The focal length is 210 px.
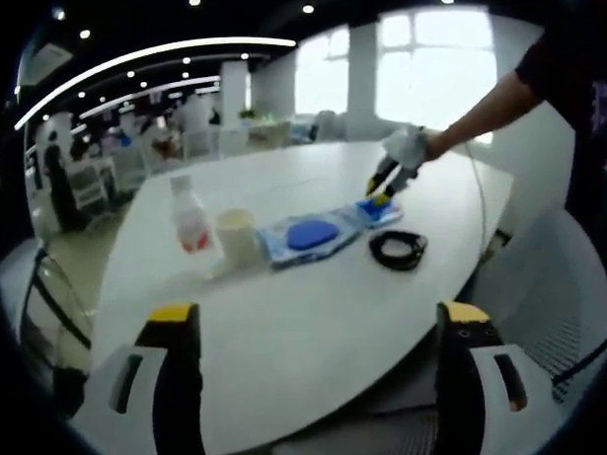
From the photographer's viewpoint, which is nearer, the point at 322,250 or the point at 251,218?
the point at 251,218

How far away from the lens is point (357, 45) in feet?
7.539

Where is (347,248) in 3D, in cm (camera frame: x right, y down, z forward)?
(8.5, 4.0, 39.4)

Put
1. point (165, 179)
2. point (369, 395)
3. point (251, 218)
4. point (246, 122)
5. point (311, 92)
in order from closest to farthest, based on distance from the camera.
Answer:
point (369, 395) → point (251, 218) → point (165, 179) → point (246, 122) → point (311, 92)

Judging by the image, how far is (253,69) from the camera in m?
4.942

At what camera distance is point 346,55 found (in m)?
2.663

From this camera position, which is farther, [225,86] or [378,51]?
[225,86]

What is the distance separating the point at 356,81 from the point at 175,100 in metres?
2.819

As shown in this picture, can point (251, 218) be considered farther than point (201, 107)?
No

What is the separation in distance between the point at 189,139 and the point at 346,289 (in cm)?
218.1

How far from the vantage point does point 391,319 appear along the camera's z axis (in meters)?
0.251

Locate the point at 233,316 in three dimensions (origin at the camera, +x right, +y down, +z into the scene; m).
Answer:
(-0.099, 0.124, 0.263)

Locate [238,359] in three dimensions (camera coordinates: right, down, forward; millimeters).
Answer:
(-80, 159, 207)

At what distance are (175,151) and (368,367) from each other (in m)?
2.777

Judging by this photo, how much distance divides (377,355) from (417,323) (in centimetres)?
7.9

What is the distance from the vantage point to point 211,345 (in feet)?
0.720

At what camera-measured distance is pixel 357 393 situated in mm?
168

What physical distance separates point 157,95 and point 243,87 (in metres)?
3.302

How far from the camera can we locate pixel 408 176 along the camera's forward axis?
15.07 inches

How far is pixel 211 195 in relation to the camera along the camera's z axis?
618mm

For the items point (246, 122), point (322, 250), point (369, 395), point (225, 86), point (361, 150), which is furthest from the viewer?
point (225, 86)

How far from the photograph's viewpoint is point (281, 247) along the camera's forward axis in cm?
38.2

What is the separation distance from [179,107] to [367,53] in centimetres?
280.1
